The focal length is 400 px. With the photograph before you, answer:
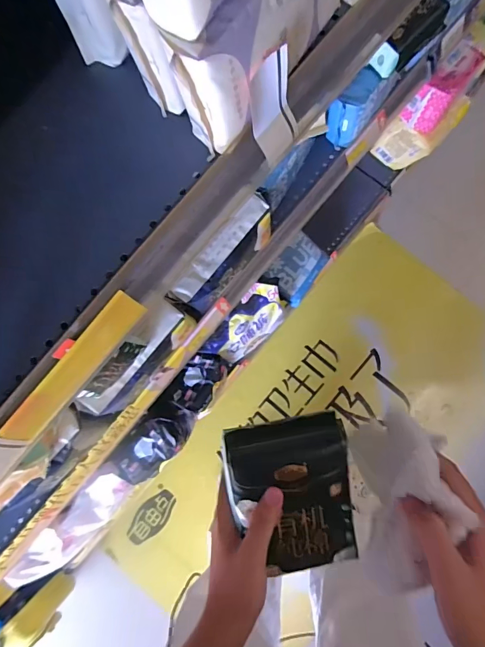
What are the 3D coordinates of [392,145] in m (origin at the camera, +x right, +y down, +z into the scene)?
(0.348, -0.410, 0.922)

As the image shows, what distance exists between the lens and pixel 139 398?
575 millimetres

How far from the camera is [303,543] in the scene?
0.299 m

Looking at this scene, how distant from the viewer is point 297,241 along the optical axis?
0.872m

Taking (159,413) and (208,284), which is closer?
(208,284)

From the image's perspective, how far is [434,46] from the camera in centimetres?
61.8

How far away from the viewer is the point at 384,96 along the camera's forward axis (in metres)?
0.586

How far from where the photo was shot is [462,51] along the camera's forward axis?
30.63 inches

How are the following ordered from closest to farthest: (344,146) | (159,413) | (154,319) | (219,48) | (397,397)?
(219,48) → (154,319) → (344,146) → (159,413) → (397,397)

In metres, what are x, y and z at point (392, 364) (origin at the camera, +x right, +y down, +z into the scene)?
(0.409, 0.112, 1.088)

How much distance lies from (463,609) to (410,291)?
92.1cm

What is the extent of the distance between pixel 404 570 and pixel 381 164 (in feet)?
3.068

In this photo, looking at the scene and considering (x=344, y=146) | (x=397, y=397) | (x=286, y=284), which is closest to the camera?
(x=344, y=146)

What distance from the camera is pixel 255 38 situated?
0.789 ft

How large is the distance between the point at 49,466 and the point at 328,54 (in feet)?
1.713

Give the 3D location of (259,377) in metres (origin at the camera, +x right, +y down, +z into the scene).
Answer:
(0.047, 0.150, 1.104)

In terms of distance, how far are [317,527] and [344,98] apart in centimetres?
51.4

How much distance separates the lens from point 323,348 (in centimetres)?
110.3

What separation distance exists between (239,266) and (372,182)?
60.2cm

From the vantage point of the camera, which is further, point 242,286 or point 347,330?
point 347,330

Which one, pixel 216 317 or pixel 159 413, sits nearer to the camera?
pixel 216 317

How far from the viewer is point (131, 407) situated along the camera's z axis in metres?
0.573

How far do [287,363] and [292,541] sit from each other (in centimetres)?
81.2
